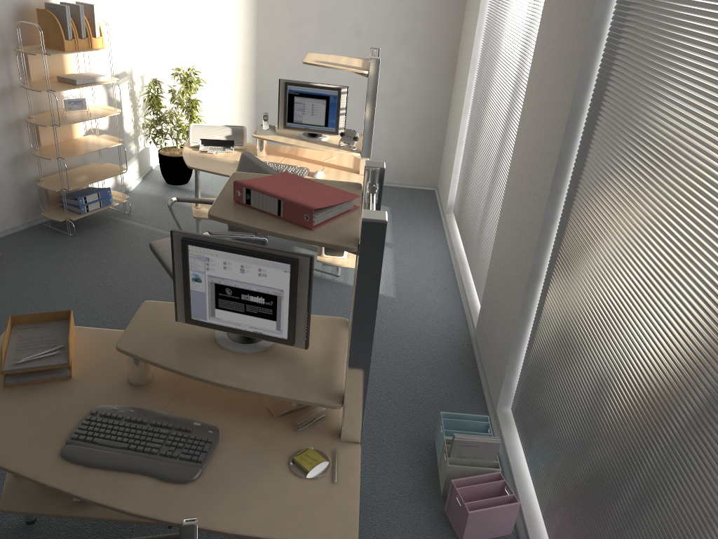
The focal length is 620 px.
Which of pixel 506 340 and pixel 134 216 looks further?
pixel 134 216

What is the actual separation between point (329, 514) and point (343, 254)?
2.92 m

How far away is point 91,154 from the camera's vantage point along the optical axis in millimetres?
5364

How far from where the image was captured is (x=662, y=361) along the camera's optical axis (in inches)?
72.4

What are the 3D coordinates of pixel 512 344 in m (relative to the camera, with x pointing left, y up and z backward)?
(-0.80, -0.39, -3.22)

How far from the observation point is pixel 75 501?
7.77 ft

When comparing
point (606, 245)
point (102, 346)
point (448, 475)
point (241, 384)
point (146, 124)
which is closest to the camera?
point (241, 384)

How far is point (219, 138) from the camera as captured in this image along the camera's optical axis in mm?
4813

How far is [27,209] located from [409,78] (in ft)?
11.9

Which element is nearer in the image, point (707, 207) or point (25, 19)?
point (707, 207)

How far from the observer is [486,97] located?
479 cm

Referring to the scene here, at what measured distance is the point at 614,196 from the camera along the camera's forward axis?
89.9 inches

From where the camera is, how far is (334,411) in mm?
2274

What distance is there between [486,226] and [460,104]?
66.9 inches

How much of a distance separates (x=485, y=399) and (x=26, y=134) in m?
3.92

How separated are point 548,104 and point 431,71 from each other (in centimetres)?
332

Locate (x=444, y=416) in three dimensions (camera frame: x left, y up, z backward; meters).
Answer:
(-0.43, -0.74, -3.15)

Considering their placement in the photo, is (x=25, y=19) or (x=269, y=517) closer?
(x=269, y=517)

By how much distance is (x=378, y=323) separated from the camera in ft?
13.7

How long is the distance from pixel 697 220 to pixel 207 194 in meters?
4.87

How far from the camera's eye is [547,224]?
2.90 metres

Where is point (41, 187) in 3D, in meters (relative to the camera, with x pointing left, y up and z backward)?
(2.44, 0.63, -4.77)

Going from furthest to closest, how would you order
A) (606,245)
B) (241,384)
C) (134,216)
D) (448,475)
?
(134,216), (448,475), (606,245), (241,384)
